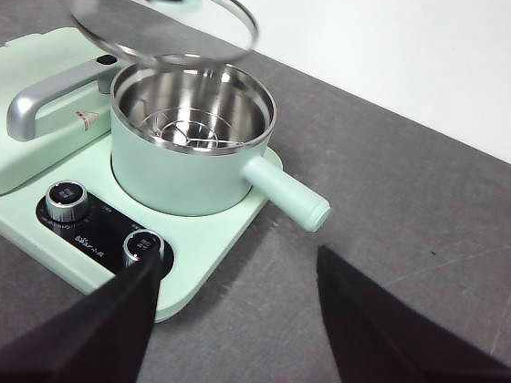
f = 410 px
The gap from the gripper tips to the chrome handle is around 0.351 m.
